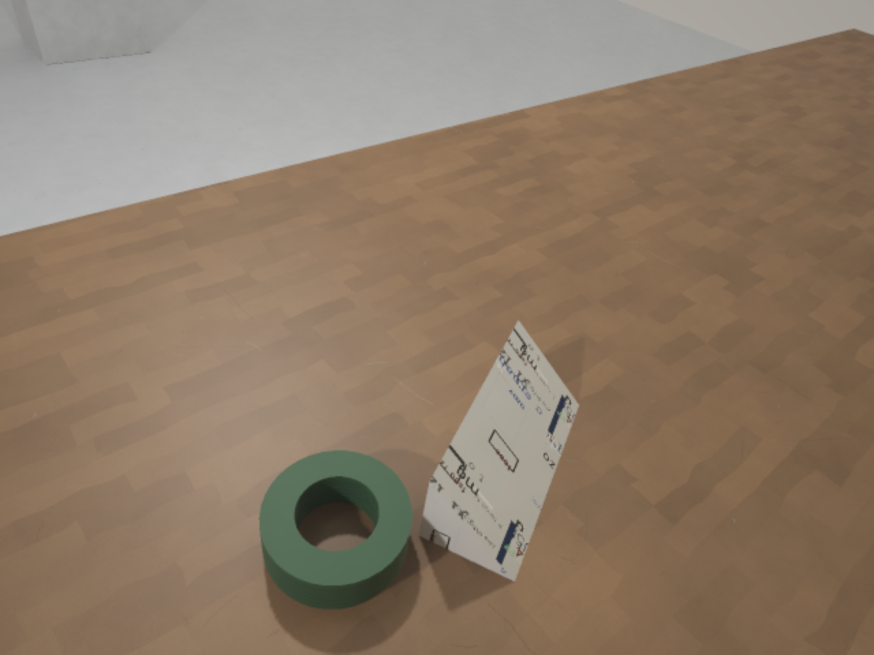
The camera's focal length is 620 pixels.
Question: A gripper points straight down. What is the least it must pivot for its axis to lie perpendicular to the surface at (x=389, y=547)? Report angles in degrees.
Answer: 0

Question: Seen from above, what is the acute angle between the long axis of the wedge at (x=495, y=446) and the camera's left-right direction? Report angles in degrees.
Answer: 66

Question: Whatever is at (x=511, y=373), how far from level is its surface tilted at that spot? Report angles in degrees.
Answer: 43

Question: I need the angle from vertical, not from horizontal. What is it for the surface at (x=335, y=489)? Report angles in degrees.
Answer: 0

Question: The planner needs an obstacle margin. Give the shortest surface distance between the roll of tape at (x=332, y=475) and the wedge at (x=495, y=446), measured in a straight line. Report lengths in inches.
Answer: 0.2

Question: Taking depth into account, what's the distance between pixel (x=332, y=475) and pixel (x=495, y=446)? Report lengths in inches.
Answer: 2.7

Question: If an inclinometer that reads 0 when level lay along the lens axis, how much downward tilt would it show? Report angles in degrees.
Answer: 42

